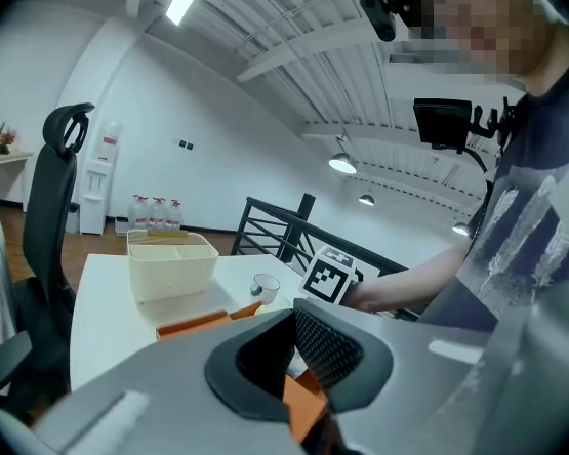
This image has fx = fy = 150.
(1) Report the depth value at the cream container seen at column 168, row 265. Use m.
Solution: 0.272 m
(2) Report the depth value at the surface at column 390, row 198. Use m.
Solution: 4.158 m
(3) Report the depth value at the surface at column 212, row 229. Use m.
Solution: 2.842 m
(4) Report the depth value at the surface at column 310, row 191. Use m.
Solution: 4.414 m
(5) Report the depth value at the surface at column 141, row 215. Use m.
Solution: 1.671 m
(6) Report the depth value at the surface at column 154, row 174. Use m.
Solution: 1.839 m
